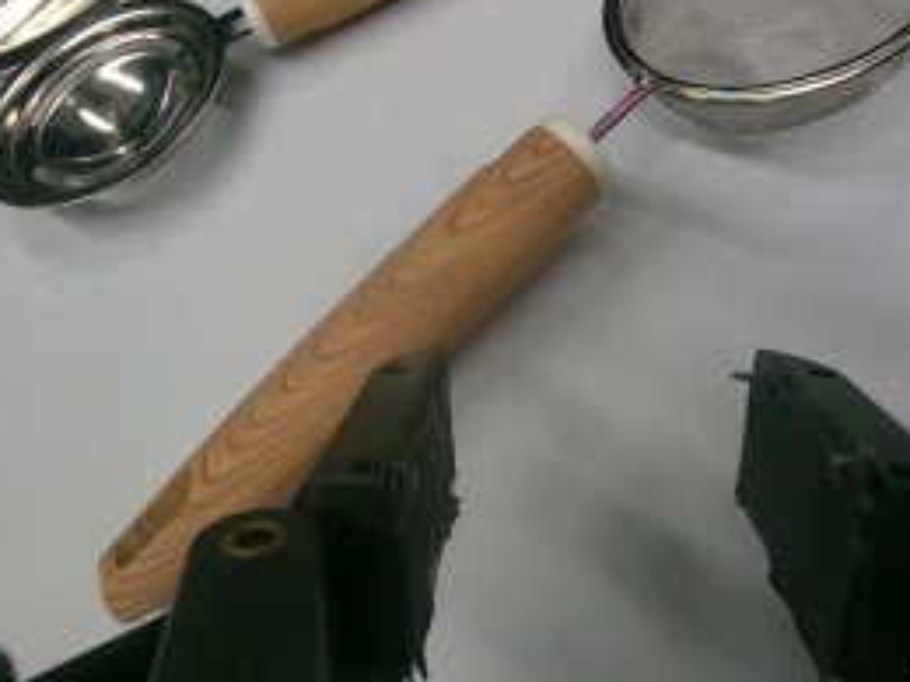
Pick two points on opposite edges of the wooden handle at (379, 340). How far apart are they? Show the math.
Actual size ≈ 12.1 cm
Edge pixels: (105, 599), (591, 141)
Apparent size = √((591 - 105)² + (599 - 141)²) = 668 px
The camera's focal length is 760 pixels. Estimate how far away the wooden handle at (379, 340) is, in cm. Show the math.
Distance from the camera = focal length · actual size / apparent size = 760 · 12.1 / 668 = 13.8 cm
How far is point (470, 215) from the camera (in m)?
0.14
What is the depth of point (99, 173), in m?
0.19
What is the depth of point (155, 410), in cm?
17.0
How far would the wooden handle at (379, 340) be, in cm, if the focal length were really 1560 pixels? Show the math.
Distance from the camera = focal length · actual size / apparent size = 1560 · 12.1 / 668 = 28.3 cm
